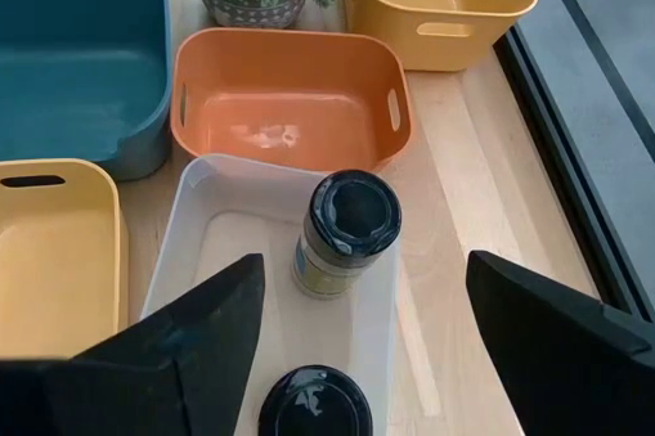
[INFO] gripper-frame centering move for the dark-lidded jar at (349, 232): Right: 0.001 m; down: 0.024 m.
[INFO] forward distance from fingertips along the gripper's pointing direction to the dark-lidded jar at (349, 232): 0.080 m.
